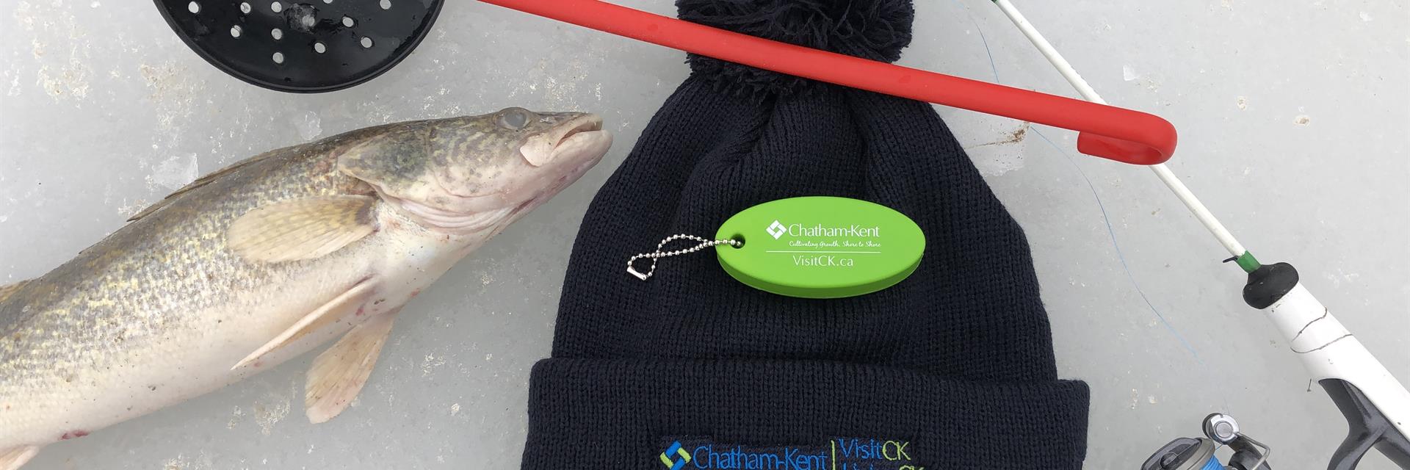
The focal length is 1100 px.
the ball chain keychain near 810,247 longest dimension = 11.6 centimetres.
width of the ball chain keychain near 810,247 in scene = 4.0 centimetres.
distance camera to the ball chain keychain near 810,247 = 43.0 centimetres.
